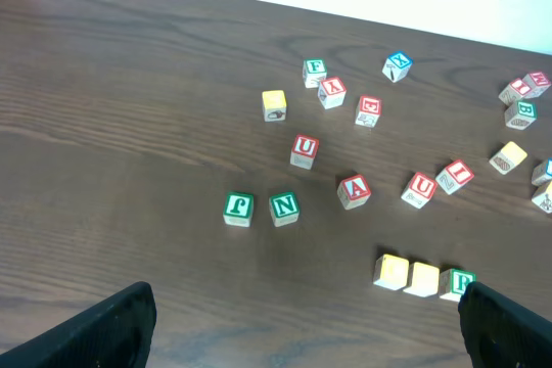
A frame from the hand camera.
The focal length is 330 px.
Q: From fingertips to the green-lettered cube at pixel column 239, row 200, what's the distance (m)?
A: Approximately 0.302 meters.
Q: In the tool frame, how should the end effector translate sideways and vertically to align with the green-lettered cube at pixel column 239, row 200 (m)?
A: It's 0.076 meters left and 0.116 meters down in the gripper's frame.
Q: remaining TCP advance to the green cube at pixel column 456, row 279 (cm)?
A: It's 21.8 centimeters.
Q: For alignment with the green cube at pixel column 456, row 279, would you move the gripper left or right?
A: My answer: right.
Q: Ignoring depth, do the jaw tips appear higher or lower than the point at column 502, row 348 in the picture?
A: The jaw tips are higher in the picture.
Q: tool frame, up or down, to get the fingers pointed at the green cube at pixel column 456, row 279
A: For pointing at the green cube at pixel column 456, row 279, the required vertical shift in the gripper's frame is down.
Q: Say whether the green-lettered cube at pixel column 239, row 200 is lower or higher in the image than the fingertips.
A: In the image, the green-lettered cube at pixel column 239, row 200 appears higher than the fingertips.
